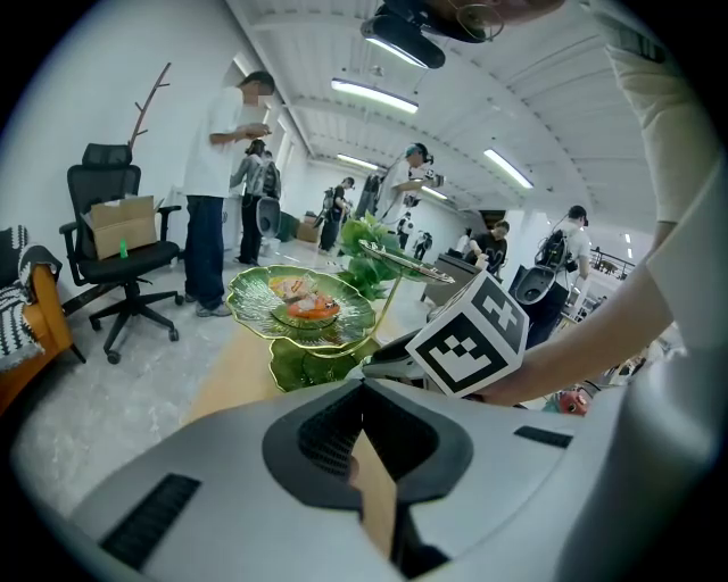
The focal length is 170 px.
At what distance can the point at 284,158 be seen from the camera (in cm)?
340.4

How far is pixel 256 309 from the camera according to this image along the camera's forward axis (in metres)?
0.18

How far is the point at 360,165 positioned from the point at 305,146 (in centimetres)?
170.3

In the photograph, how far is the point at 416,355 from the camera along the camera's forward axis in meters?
0.13

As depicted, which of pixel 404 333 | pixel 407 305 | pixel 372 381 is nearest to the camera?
pixel 372 381

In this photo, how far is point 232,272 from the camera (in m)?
1.53

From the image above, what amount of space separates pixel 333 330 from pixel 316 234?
454.3cm

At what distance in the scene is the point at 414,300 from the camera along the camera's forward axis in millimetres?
2454

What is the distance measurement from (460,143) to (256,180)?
3.44 meters

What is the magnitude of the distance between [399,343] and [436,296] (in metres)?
2.12

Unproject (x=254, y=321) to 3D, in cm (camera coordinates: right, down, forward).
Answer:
(-11.1, 2.9, 15.9)

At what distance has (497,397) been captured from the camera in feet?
0.44

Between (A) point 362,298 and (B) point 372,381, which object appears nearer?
(B) point 372,381

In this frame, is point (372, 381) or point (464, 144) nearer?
point (372, 381)

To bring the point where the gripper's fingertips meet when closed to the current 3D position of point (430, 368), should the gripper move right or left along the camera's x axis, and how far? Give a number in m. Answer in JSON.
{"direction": "right", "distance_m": 0.048}

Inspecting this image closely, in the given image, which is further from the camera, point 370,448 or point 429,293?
point 429,293

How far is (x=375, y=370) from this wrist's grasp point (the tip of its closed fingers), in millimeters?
108

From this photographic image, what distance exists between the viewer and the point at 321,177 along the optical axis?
452.6 centimetres

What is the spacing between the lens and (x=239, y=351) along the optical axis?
302 mm

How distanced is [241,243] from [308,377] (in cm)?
205.0

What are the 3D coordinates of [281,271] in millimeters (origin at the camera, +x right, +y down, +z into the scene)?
(-143, -38, 288)

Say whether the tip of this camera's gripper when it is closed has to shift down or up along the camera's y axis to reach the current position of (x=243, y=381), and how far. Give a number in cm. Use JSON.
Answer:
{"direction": "down", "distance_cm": 10.4}

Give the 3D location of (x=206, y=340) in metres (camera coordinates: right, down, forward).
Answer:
(-0.859, 0.265, 0.741)

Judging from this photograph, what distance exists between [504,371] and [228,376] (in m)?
0.38

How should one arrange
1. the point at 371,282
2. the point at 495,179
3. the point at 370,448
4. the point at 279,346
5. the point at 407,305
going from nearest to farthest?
the point at 370,448 → the point at 279,346 → the point at 371,282 → the point at 407,305 → the point at 495,179

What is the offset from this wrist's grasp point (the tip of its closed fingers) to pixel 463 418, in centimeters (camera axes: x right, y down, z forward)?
(3.2, -0.4, -5.7)

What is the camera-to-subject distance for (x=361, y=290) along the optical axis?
46.9 centimetres
